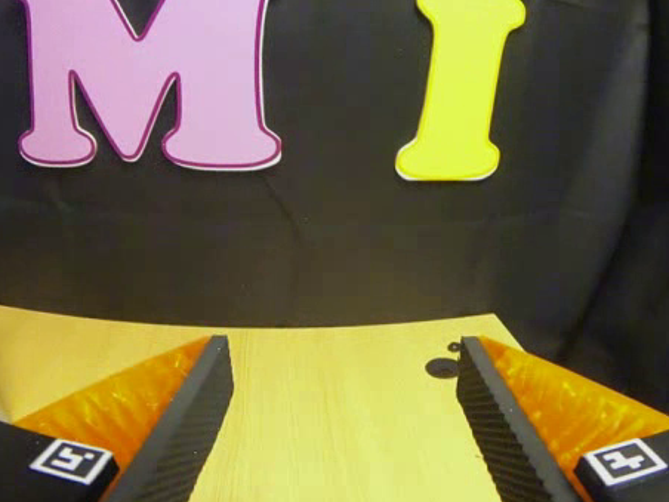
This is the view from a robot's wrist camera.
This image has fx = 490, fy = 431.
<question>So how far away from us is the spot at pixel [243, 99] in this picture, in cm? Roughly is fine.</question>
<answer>54 cm</answer>
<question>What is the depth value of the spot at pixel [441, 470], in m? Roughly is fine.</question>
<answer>0.49 m</answer>
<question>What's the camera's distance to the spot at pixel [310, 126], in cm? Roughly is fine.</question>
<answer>58 cm</answer>
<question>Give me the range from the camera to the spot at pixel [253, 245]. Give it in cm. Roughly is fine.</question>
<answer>66 cm</answer>
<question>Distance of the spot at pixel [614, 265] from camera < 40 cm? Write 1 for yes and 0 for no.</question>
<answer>0</answer>
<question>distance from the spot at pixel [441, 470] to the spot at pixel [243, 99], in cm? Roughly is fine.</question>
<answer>56 cm</answer>
